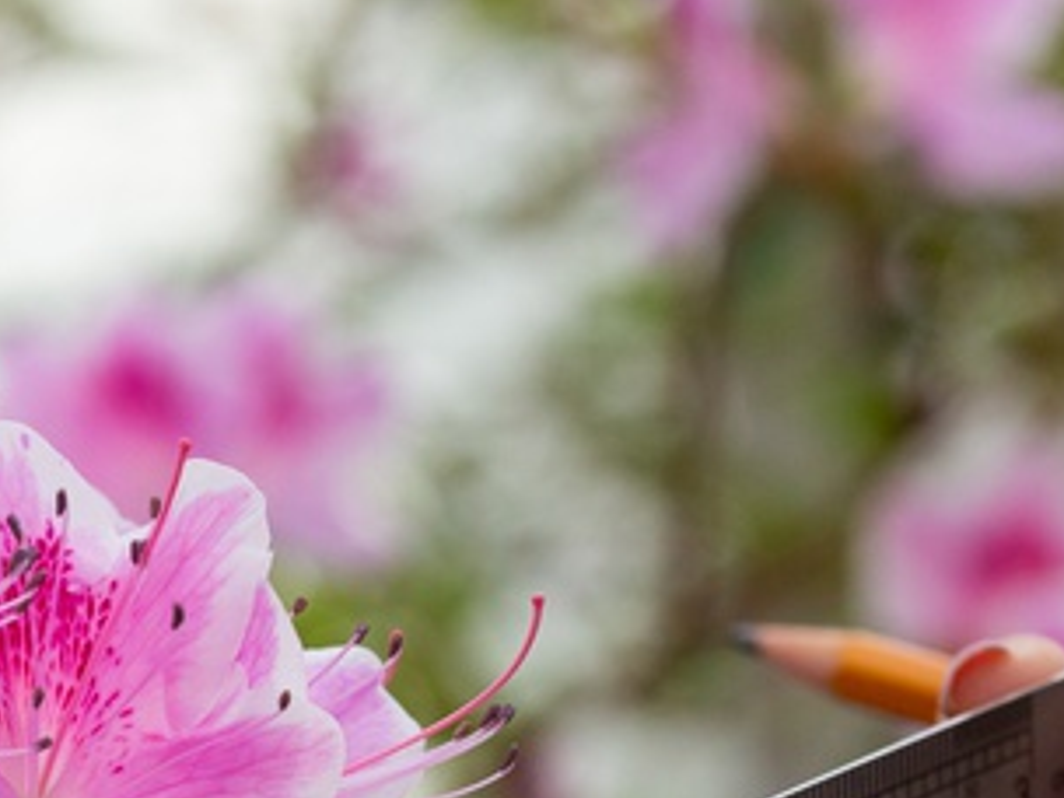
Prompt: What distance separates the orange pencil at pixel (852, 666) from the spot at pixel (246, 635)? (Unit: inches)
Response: 5.9 inches

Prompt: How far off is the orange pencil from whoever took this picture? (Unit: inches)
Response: 20.6 inches

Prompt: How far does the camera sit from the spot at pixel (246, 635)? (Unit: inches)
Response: 15.4 inches

